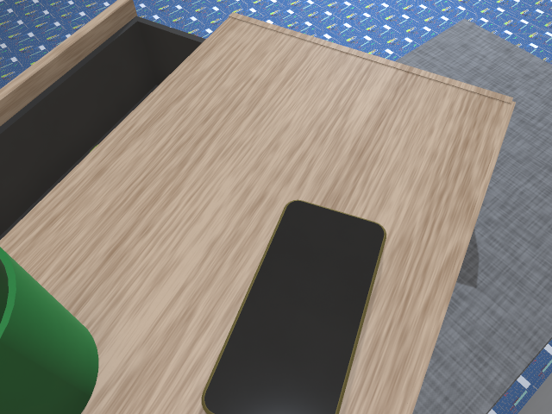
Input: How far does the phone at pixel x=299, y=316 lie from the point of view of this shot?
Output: 270mm
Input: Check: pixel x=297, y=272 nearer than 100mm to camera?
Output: no
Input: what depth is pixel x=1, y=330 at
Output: 173mm
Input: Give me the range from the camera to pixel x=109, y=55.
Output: 502mm
